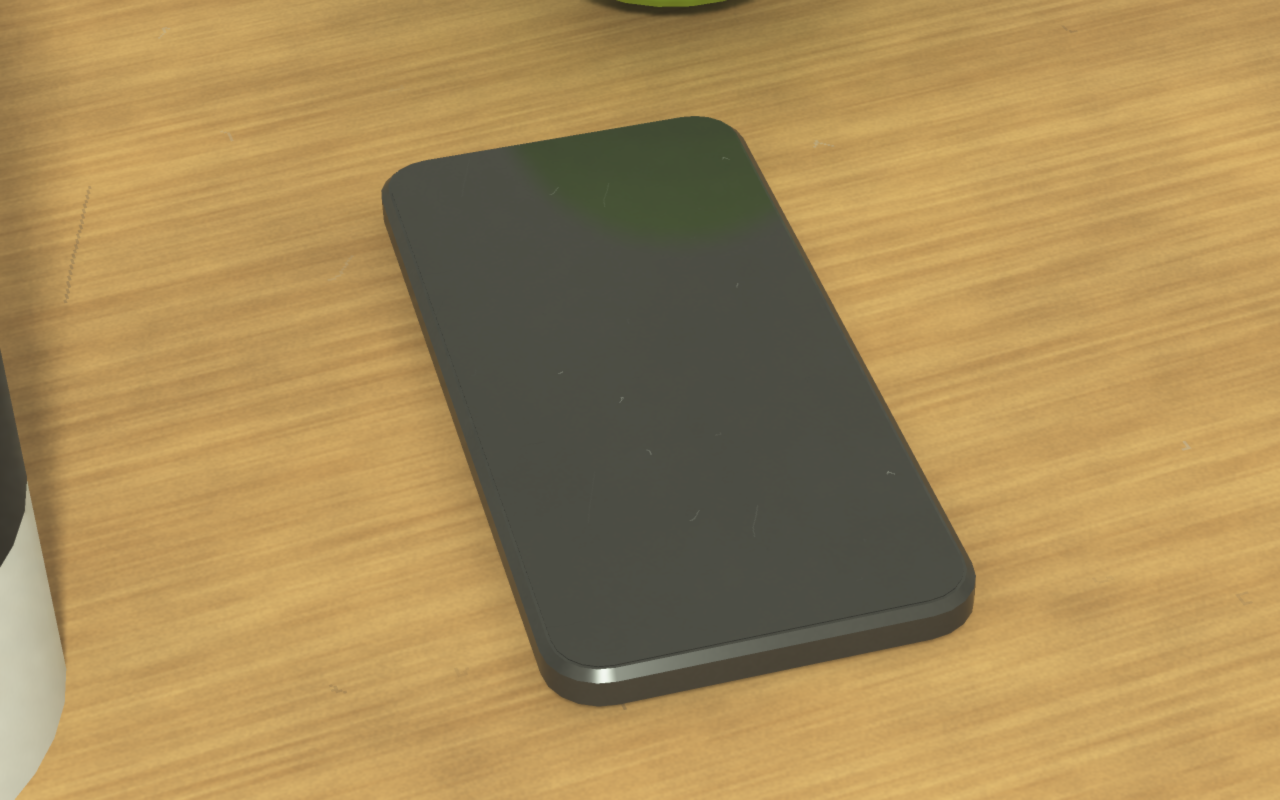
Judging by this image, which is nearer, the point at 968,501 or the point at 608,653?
the point at 608,653

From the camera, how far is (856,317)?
1.717 ft

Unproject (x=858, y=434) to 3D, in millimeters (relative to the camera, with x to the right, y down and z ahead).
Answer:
(37, 6, 485)

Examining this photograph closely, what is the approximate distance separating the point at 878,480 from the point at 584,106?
0.137 meters

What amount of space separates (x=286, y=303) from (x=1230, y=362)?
17.2 cm

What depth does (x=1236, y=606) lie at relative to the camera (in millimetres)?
461

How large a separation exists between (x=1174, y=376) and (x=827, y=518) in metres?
0.079

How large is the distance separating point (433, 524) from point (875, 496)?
7.4 cm

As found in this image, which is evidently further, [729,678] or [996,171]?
[996,171]

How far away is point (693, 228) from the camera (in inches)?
20.95

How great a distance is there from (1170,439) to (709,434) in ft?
0.263

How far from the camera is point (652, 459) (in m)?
0.481

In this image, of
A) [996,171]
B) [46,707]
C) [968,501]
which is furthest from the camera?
[996,171]

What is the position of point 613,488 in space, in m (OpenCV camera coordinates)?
(-0.004, 0.015, 0.475)

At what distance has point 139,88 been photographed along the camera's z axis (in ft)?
1.934

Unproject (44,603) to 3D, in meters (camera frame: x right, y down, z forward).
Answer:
(-0.091, 0.031, 0.438)

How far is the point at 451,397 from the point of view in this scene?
1.632 ft

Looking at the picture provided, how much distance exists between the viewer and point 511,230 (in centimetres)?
53.3

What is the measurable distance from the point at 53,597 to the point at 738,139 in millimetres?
165

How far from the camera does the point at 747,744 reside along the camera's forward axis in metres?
0.440

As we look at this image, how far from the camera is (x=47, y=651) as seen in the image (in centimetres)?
44.0

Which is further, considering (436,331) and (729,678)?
(436,331)

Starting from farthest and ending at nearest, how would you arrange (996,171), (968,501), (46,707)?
(996,171), (968,501), (46,707)
